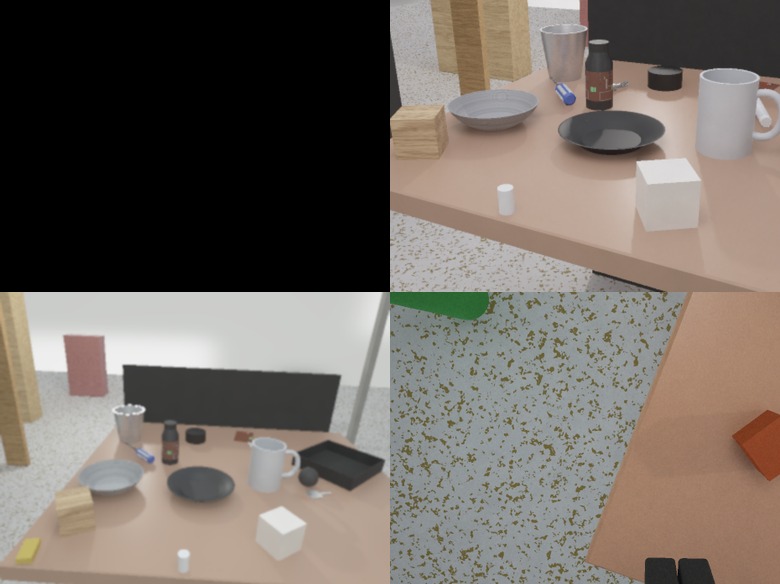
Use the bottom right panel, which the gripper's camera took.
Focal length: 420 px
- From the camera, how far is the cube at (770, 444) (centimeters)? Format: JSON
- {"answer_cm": 22.2}
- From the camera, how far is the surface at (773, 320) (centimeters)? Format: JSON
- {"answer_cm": 23.4}
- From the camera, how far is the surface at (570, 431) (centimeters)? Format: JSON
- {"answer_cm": 92.7}
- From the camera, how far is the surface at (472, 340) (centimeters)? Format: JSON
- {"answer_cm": 91.8}
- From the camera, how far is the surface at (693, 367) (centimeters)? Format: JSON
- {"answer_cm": 24.6}
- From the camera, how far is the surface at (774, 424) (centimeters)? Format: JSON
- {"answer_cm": 21.9}
